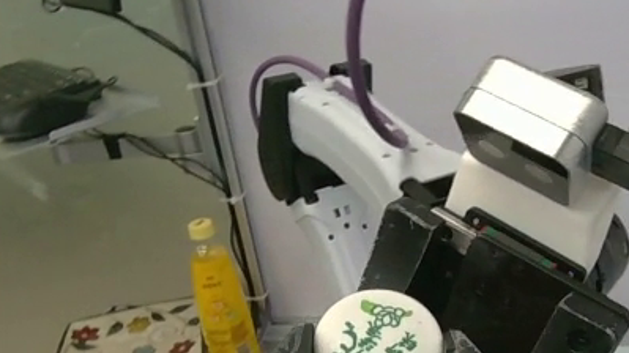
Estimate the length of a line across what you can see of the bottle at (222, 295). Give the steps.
Physical size ≈ 6.1 cm
Endpoints: (196, 303), (241, 290)
Size in pixels = √((241 − 196)² + (303 − 290)²) = 47 px
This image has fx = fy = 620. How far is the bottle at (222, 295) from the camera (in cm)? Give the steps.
Depth = focal length × physical size ÷ size in pixels = 620 × 6.1 ÷ 47 = 80.5 cm
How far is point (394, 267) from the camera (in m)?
0.223
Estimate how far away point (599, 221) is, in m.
0.212
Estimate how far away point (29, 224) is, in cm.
97.9
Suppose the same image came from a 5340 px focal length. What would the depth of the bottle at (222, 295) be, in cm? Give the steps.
Depth = focal length × physical size ÷ size in pixels = 5340 × 6.1 ÷ 47 = 693.1 cm
